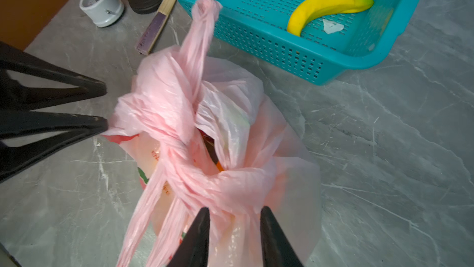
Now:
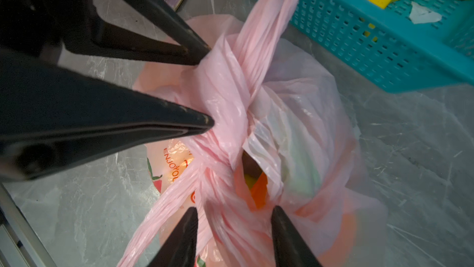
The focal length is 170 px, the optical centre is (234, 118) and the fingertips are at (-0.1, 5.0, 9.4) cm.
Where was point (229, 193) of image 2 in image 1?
[186, 165]
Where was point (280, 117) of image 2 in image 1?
[213, 97]
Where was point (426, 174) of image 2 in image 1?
[357, 140]
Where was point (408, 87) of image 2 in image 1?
[325, 78]
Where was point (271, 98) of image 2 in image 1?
[206, 86]
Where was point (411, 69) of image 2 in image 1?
[318, 65]
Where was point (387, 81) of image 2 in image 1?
[313, 77]
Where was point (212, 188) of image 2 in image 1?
[173, 165]
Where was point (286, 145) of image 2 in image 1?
[220, 114]
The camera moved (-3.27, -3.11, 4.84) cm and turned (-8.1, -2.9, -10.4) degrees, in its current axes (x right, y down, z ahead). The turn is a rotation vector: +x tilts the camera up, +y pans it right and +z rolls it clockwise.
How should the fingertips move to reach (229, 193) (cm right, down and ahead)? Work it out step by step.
Same point in image 1: (186, 165)
Lens distortion: small
Corrected for the turn = (186, 165) rotated by (8.1, 2.9, 10.4) degrees = (191, 131)
Parallax in y = 131 - 193 = -62 px
Pixels from centre = 131 - 118 = 13 px
Depth = (focal length * move down - pixels from centre * move ahead) / parallax = (170 * (-3.11) - 13 * 4.84) / (-62) = (-528.7 - 62.92) / (-62) = -591.62 / (-62) = 9.5 cm
Right of the camera ≈ -0.3 cm
Down from the camera ≈ 3.9 cm
From the fingertips = (right, down, depth) - fingertips = (-0.3, 3.9, 9.5) - (-0.1, 5.0, 9.4) = (-0.2, -1.1, 0.1) cm
Between the fingers? maybe
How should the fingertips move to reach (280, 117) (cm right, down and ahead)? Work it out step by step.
Same point in image 1: (213, 97)
Lens distortion: small
Corrected for the turn = (213, 97) rotated by (8.1, 2.9, 10.4) degrees = (228, 69)
Parallax in x = 228 - 280 = -52 px
Pixels from centre = 228 - 234 = -6 px
Depth = (focal length * move right - pixels from centre * move ahead) / parallax = (170 * (-3.27) - (-6) * 4.84) / (-52) = (-555.9 - (-29.04)) / (-52) = -526.86 / (-52) = 10.1 cm
Right of the camera = (x - centre x) * depth / focal length = (280 - 234) * 10.1 / 170 = 2.7 cm
Down from the camera = (y - centre y) * depth / focal length = (117 - 118) * 10.1 / 170 = -0.1 cm
From the fingertips = (right, down, depth) - fingertips = (2.7, -0.1, 10.1) - (-0.1, 5.0, 9.4) = (2.8, -5.1, 0.7) cm
Between the fingers? no
